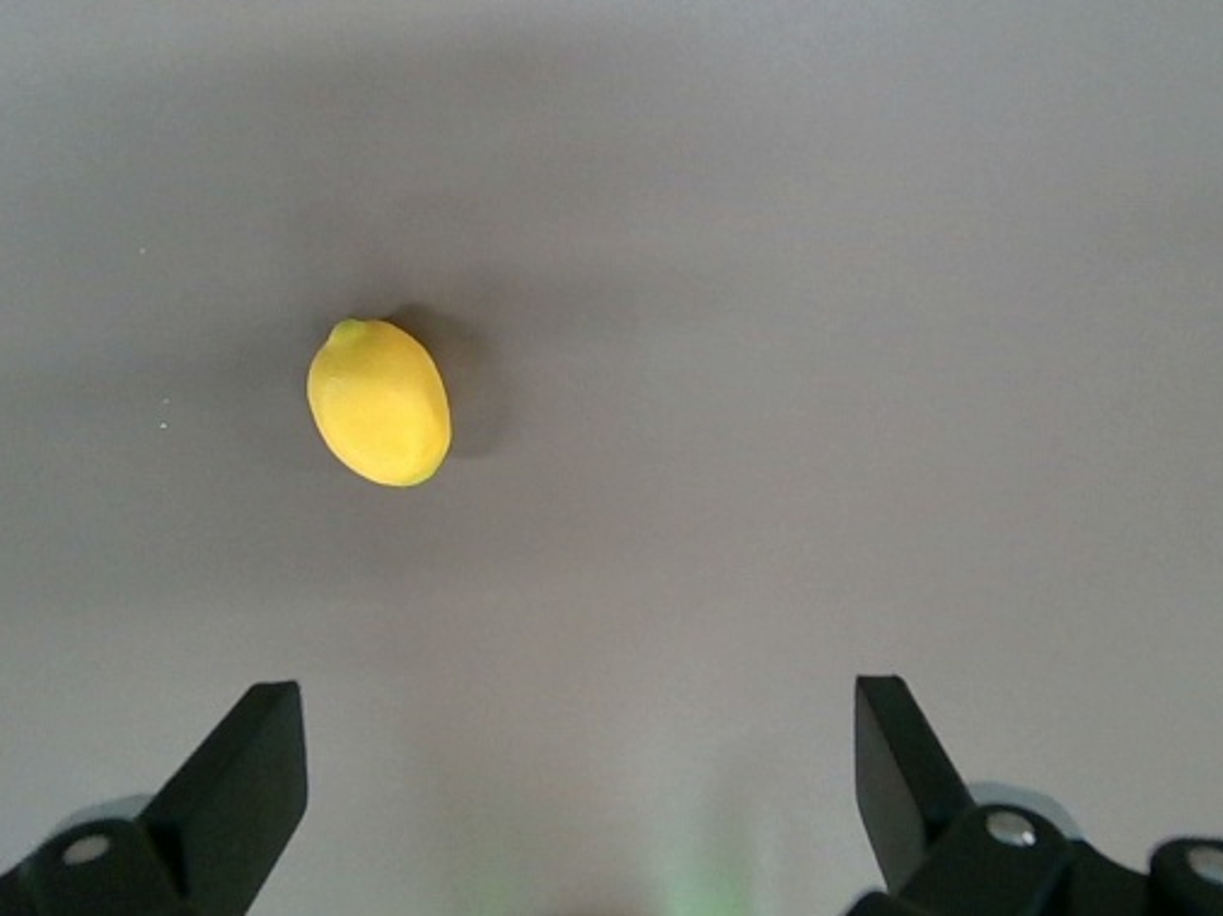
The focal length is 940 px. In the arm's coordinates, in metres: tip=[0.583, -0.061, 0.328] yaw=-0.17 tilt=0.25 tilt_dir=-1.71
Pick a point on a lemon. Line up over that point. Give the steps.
Lemon: pixel (375, 385)
Going straight down, the gripper lands at: (606, 237)
Offset right in the picture ≈ -0.112 m
Offset up in the picture ≈ -0.059 m
Picture right, in the arm's axes = (cos(yaw), sin(yaw)) = (cos(-0.17), sin(-0.17)) = (0.986, -0.169)
Picture up, in the arm's axes = (-sin(yaw), cos(yaw)) = (0.169, 0.986)
Move = offset right * picture right + offset up * picture up = -0.112 * (0.986, -0.169) + (-0.059) * (0.169, 0.986) = (-0.120, -0.039) m
New position = tip + move = (0.583, -0.061) + (-0.120, -0.039) = (0.463, -0.100) m
Length of the move = sqrt((-0.120)^2 + (-0.039)^2) = 0.126 m
Already lined up (within 0.02 m)? 0.126 >= 0.02, so no
